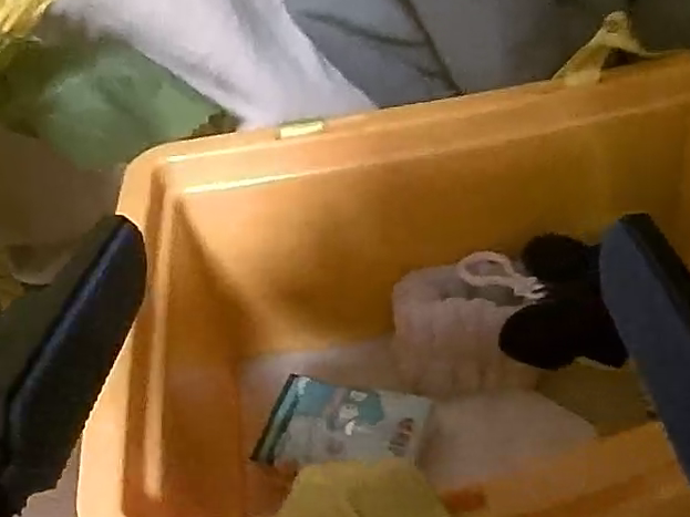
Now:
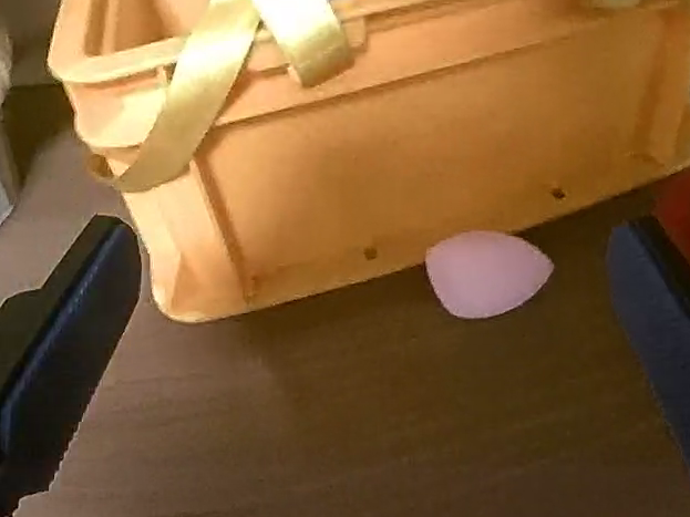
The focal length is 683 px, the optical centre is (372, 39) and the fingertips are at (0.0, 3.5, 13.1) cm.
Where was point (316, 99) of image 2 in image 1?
out of view
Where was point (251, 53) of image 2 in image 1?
out of view
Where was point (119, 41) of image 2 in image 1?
[169, 384]
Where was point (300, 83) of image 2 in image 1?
out of view
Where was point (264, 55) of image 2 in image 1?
out of view
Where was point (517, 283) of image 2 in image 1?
out of view
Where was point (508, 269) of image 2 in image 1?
out of view
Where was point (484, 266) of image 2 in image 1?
out of view
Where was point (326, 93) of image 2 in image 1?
out of view
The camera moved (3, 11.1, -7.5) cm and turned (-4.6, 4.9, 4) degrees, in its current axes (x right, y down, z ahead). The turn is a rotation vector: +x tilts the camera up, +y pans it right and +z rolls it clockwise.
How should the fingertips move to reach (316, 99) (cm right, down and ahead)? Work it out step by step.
Same point in image 1: out of view, so can't triangulate
Estimated depth ≈ 23.6 cm
Right of the camera = (x - centre x) × depth / focal length = (316 - 372) × 23.6 / 683 = -1.9 cm
Down from the camera = (y - centre y) × depth / focal length = (99 - 39) × 23.6 / 683 = 2.1 cm
Offset = (right, down, depth) - fingertips = (-1.9, 2.1, 23.6) - (0.0, 3.5, 13.1) = (-1.9, -1.4, 10.5) cm
Is that point where the fingertips would close? no
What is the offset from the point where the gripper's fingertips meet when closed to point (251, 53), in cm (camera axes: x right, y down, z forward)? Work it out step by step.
Same point in image 1: out of view, so can't triangulate
Estimated depth ≈ 21.7 cm
Right of the camera = (x - centre x) × depth / focal length = (251 - 372) × 21.7 / 683 = -3.8 cm
Down from the camera = (y - centre y) × depth / focal length = (53 - 39) × 21.7 / 683 = 0.4 cm
Offset = (right, down, depth) - fingertips = (-3.8, 0.4, 21.7) - (0.0, 3.5, 13.1) = (-3.8, -3.1, 8.6) cm
Is that point where the fingertips would close? no
